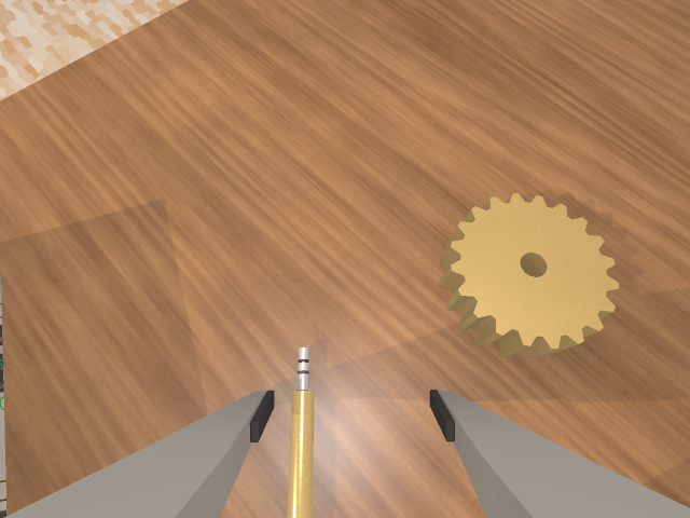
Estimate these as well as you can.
Input: What's the depth to the gear at (518, 295)? [cm] Number only.
Output: 12.8
Input: From where this photo was taken, how far away is the surface at (297, 377)? [cm] Number only.
Output: 13.2
Input: The plug at (301, 442) nearer to the lens than the surface at (579, 30)?
Output: Yes
Input: Which one is closer to the lens, the surface at (319, 343) or the surface at (526, 35), in this image?
Output: surface at (319, 343)
Input: How much farther into the scene does the surface at (140, 13) lie than the surface at (608, 254)? [cm] Number only.
Output: 116.4
Input: How far away from the viewer does the surface at (84, 218) sit? [cm] Number only.
Output: 15.3
